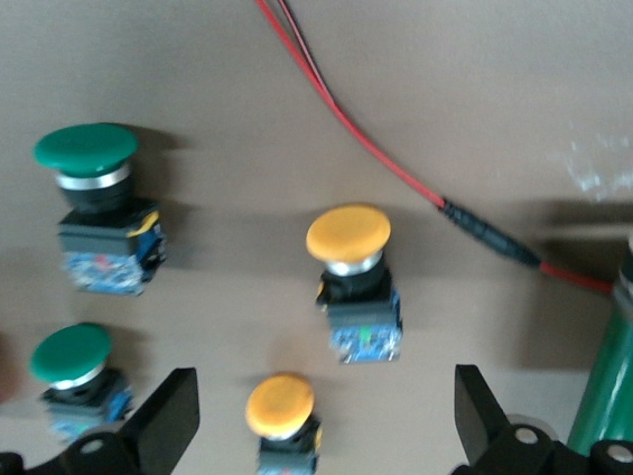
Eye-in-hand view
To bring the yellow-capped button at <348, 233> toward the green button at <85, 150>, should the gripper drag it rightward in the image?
no

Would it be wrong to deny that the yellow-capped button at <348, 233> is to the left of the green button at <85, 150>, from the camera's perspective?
no

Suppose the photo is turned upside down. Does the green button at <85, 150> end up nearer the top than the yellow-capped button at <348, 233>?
no

